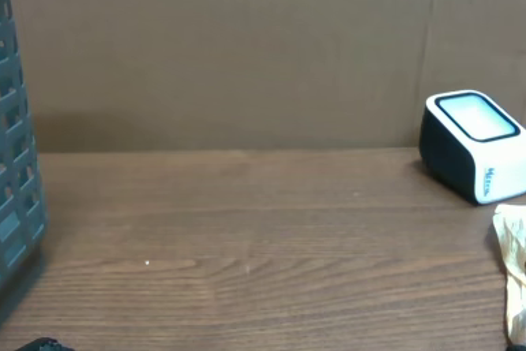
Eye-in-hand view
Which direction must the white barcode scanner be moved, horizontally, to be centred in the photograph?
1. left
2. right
1
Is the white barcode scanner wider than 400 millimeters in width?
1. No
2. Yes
1
